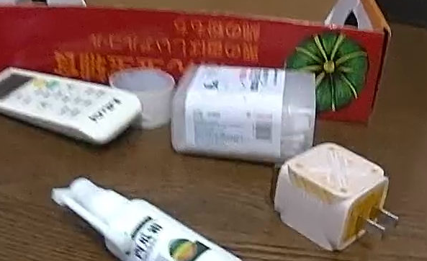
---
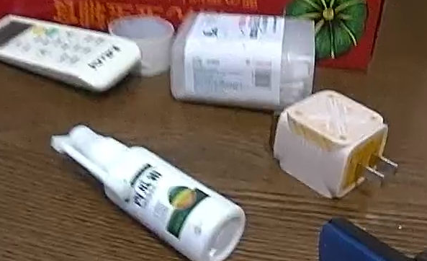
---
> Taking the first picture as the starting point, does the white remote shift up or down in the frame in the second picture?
up
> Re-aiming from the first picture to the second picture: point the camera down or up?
down
